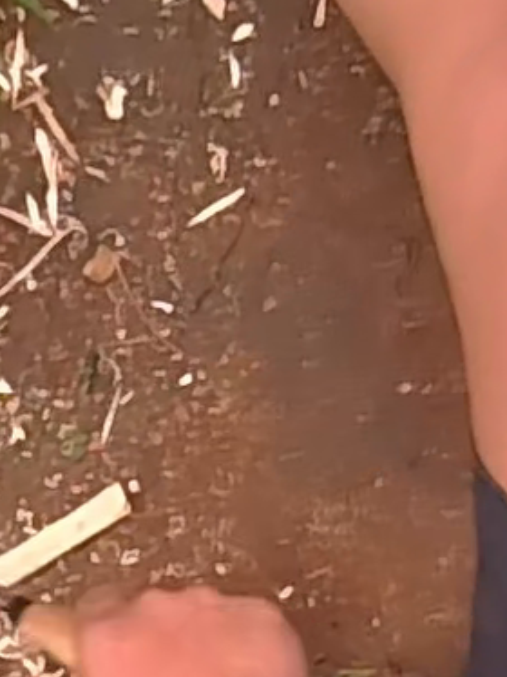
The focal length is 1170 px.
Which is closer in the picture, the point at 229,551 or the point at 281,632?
the point at 281,632

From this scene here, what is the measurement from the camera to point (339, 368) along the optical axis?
1.782ft

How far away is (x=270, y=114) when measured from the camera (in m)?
0.578

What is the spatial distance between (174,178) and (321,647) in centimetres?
23.9

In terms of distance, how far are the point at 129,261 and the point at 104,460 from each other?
10.0 cm

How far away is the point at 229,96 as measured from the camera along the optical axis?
586 millimetres

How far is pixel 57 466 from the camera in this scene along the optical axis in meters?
0.583

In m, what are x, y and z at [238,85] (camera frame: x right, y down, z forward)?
(-0.008, -0.120, 0.585)

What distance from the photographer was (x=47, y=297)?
1.975ft

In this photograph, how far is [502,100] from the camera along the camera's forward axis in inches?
13.17

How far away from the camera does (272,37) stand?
1.915ft

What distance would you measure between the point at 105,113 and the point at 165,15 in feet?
0.180

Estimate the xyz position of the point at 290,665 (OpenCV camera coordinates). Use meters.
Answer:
(0.014, 0.122, 0.425)

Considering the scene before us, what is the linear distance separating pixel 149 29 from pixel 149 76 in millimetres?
23

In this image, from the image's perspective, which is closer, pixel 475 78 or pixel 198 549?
pixel 475 78

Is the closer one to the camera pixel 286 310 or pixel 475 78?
pixel 475 78

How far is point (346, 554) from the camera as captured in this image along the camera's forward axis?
538 millimetres

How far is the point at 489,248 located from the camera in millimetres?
338

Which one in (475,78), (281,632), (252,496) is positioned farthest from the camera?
(252,496)

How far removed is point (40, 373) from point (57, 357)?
1.2cm

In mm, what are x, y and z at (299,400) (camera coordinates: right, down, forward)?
(21, 30, 549)

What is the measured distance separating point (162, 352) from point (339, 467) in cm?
10.6

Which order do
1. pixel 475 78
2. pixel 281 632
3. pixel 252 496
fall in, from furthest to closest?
1. pixel 252 496
2. pixel 281 632
3. pixel 475 78
